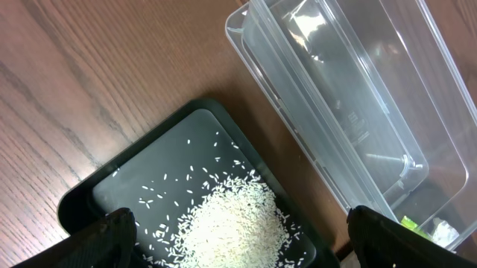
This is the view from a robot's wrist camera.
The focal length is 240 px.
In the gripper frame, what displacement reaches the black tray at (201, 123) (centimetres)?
left 4.4 cm; down 3.9 cm; forward 18.4 cm
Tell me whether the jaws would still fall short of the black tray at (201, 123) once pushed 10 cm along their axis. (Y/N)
Y
